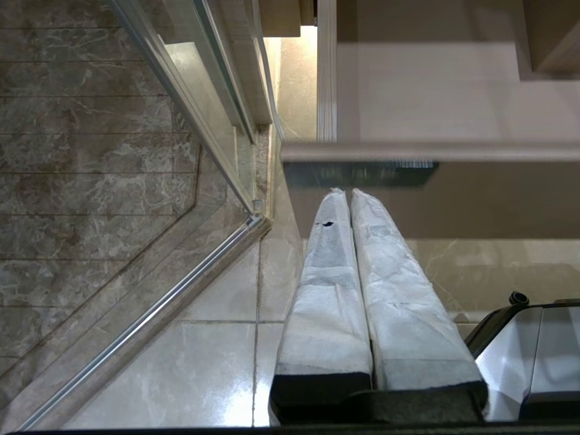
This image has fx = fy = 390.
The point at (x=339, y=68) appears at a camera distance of 0.470 meters.
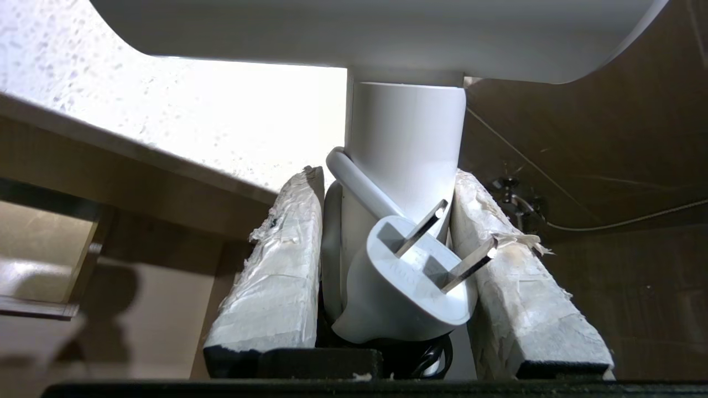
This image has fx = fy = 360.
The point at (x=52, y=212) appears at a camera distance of 0.677 meters.
